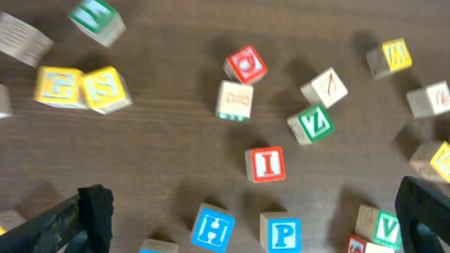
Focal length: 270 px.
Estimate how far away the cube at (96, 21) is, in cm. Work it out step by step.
Actual span ≈ 3.4 cm
Opposite edges: (86, 33), (110, 6)
Span in pixels = √((110 - 86)² + (33 - 6)²) = 36 px
Depth = focal length × actual span / span in pixels = 270 × 3.4 / 36 = 25.5 cm
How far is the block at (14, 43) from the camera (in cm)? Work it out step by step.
Actual span ≈ 3.1 cm
Opposite edges: (9, 55), (25, 23)
Span in pixels = √((25 - 9)² + (55 - 23)²) = 36 px
Depth = focal length × actual span / span in pixels = 270 × 3.1 / 36 = 23.2 cm
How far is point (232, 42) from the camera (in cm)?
30.3
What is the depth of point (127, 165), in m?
0.26
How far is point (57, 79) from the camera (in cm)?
23.3
